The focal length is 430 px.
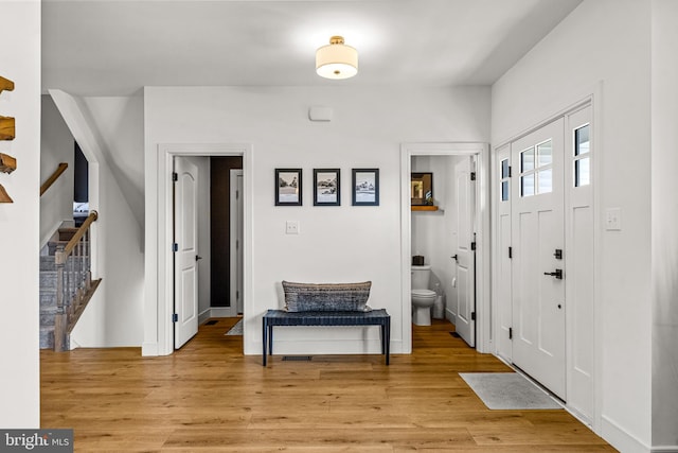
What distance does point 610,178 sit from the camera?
227 cm

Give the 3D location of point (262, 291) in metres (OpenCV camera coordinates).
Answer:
(-0.72, 0.60, 3.98)

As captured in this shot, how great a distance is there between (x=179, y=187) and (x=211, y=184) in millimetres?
1609

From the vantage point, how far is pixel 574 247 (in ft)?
8.68

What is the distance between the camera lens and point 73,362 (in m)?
3.81

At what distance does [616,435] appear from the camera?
2238 mm

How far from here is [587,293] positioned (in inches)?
99.3

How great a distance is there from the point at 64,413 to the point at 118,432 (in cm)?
54

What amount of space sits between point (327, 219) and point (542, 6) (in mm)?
2329

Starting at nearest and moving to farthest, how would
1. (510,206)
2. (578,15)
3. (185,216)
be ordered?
1. (578,15)
2. (510,206)
3. (185,216)

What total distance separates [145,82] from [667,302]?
13.5 ft

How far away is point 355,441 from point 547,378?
155cm

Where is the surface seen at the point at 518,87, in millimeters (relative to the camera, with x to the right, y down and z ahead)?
(1438, -1112, 3412)

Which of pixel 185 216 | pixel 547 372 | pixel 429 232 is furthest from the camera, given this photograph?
pixel 429 232

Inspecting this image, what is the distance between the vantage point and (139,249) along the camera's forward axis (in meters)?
4.66

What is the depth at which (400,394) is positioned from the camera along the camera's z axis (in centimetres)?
300

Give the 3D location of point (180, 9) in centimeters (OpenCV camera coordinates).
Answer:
(-96, -132, 258)

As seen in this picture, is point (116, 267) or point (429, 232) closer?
point (116, 267)

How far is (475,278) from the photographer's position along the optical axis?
4.11 m

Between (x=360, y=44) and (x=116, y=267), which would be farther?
(x=116, y=267)

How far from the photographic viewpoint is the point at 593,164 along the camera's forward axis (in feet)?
7.91

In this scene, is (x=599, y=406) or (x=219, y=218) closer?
(x=599, y=406)

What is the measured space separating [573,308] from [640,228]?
79 centimetres
